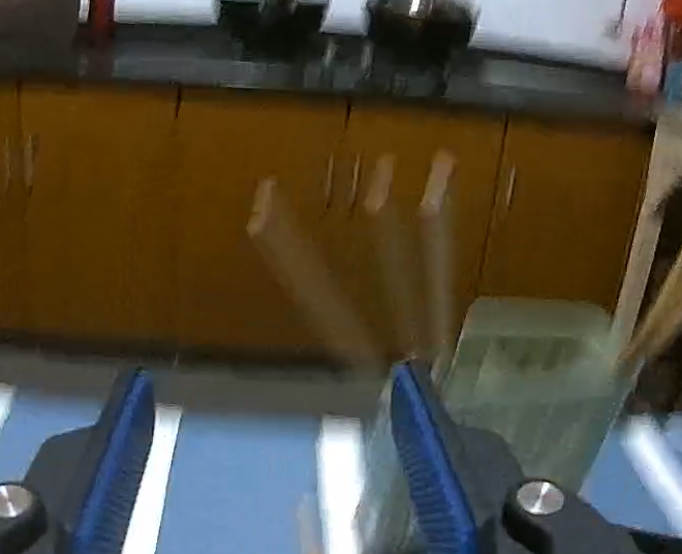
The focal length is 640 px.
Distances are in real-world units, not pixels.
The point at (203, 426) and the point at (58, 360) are 50.1 in apart.
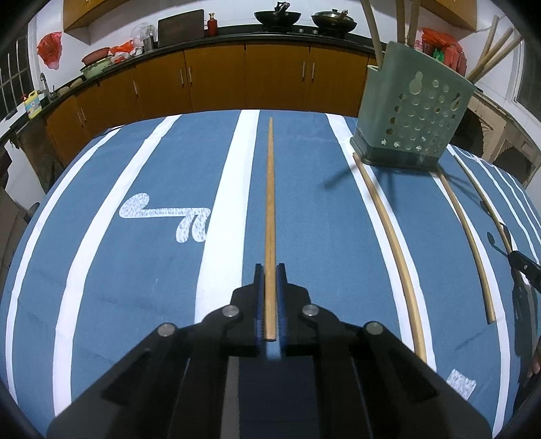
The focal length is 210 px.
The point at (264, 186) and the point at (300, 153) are 2.7 in apart.
